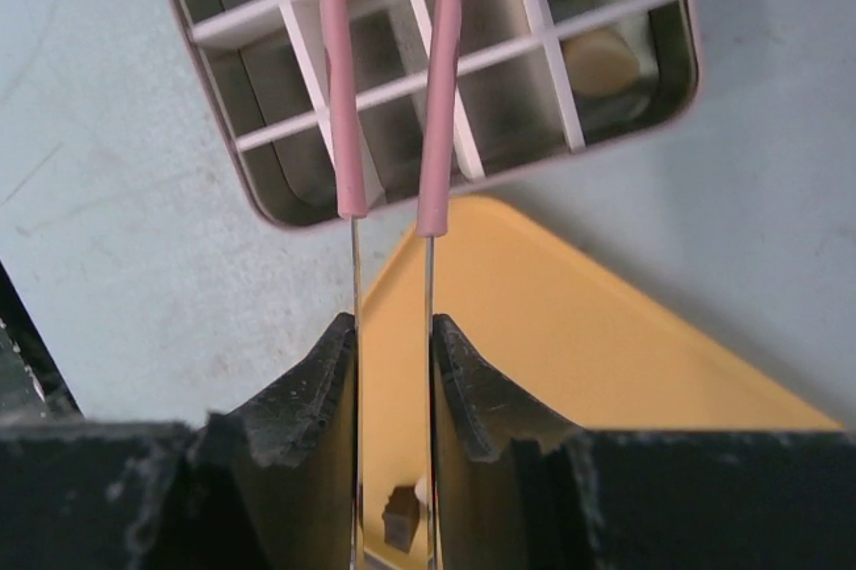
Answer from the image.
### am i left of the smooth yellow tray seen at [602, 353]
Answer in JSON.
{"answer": true}

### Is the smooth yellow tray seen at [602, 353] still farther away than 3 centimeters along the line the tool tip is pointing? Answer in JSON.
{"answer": true}

